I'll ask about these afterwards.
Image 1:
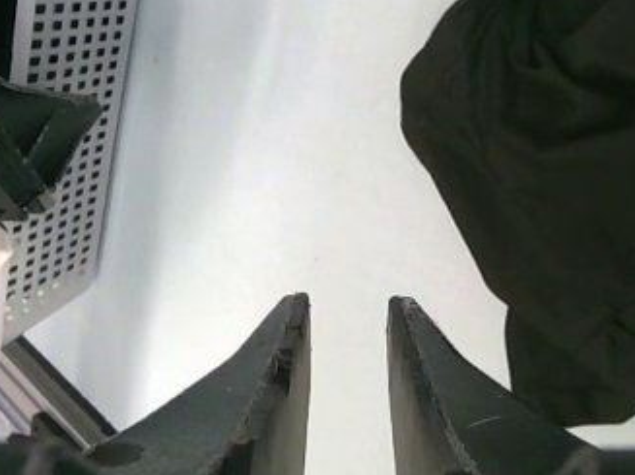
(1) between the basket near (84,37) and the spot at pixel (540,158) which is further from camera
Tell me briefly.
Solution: The farther one is the basket near (84,37).
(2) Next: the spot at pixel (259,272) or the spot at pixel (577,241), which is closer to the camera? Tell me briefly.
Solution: Should be the spot at pixel (577,241).
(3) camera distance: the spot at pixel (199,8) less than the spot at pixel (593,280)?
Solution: no
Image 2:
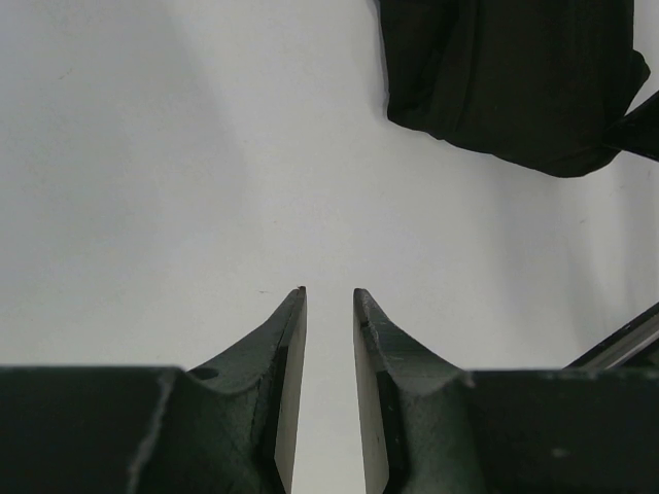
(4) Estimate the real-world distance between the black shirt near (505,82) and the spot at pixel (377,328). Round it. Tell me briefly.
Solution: Around 28 centimetres.
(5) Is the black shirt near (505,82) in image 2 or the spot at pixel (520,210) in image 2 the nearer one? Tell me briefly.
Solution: The closer one is the black shirt near (505,82) in image 2.
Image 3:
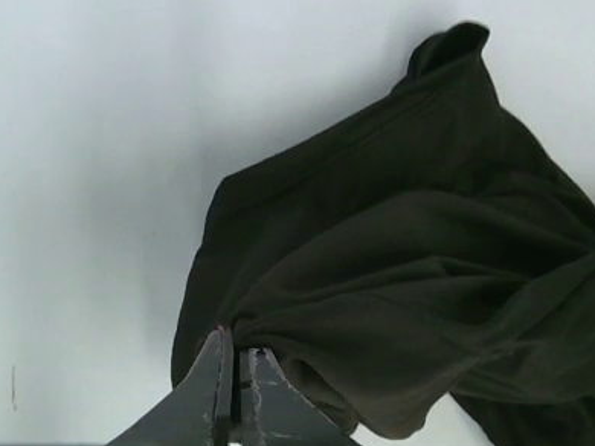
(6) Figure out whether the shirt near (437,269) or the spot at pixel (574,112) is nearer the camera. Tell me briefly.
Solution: The shirt near (437,269), by the look of it.
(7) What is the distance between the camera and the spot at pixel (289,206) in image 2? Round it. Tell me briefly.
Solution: Its depth is about 29 centimetres.
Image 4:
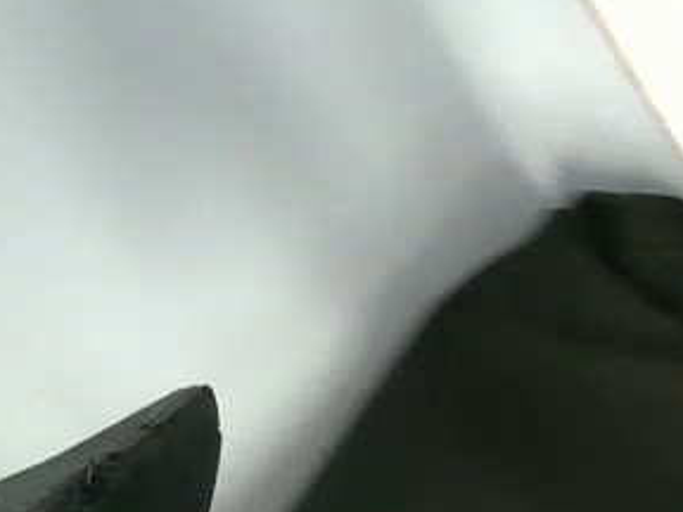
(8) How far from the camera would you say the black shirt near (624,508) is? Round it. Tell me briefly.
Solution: Roughly 23 centimetres from the viewpoint.
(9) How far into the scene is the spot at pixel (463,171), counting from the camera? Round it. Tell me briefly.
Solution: I'd estimate 24 centimetres.
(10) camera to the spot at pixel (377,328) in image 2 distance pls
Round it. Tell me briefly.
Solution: Roughly 10 centimetres from the viewpoint.
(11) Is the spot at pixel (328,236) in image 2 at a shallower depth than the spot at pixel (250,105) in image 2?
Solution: no
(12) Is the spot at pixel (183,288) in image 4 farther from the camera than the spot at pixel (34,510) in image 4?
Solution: yes
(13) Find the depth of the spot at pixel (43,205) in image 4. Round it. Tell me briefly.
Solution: That's 24 centimetres.
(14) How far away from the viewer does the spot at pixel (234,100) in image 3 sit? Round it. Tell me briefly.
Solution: Somewhere near 36 centimetres.
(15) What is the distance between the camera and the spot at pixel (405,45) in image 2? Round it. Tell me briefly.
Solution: 28 centimetres or so.
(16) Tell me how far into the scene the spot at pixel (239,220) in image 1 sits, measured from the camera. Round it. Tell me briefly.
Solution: Depth: 49 centimetres.
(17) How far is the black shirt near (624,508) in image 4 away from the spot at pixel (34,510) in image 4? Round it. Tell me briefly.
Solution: Around 18 centimetres, point to point.
